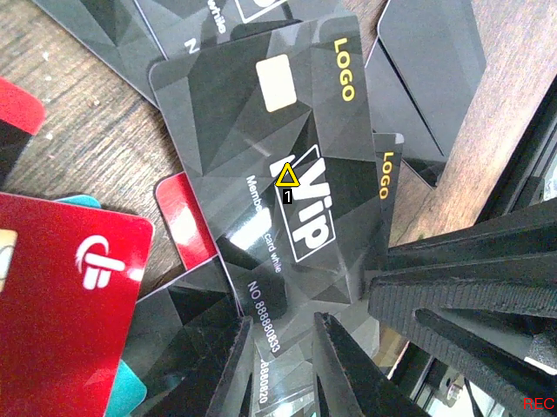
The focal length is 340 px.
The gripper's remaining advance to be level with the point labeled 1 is 1.1 cm.
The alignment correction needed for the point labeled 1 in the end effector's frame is 0.1 cm to the right and 4.4 cm up.
